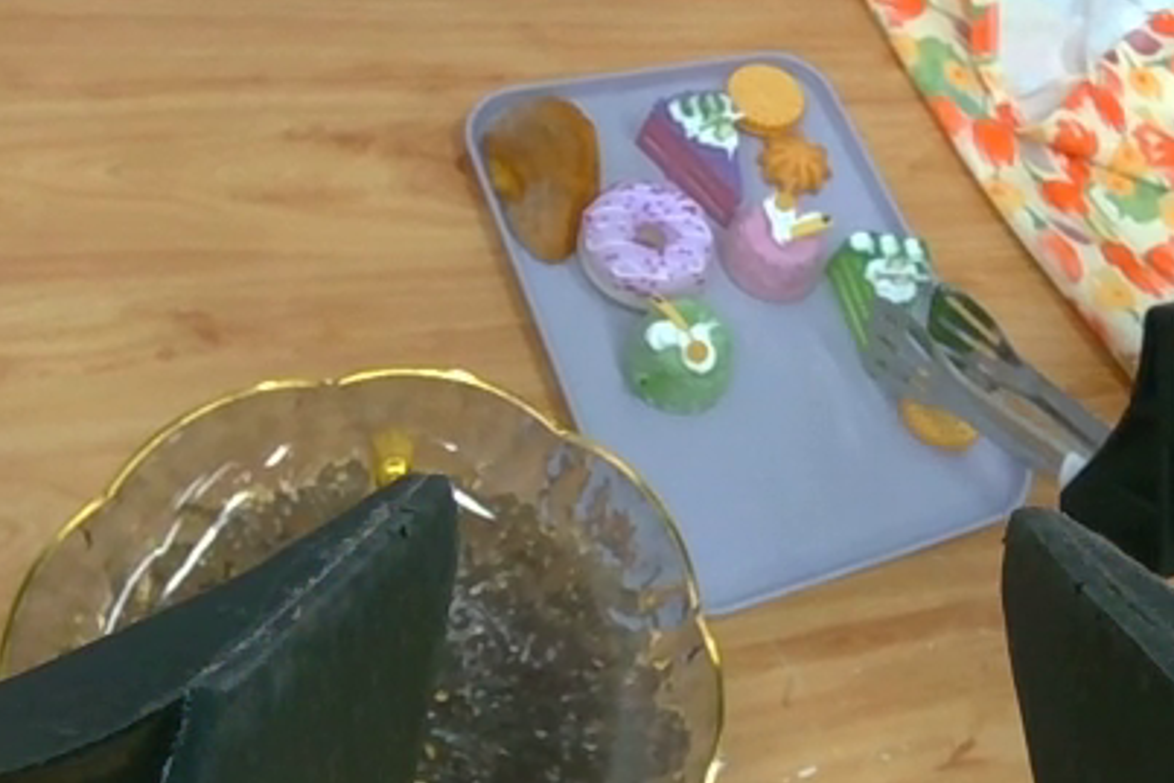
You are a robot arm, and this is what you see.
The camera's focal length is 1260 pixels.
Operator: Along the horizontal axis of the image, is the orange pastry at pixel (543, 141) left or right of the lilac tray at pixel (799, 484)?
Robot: Left
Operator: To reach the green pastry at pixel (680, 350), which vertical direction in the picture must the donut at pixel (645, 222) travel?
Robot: Down
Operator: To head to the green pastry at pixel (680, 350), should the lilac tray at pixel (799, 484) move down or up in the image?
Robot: Up
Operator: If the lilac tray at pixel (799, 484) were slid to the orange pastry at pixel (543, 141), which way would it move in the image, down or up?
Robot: Up
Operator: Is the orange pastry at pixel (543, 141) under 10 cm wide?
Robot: Yes
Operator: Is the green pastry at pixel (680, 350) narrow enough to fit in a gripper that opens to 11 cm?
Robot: Yes
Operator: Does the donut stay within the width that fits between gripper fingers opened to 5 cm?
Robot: No
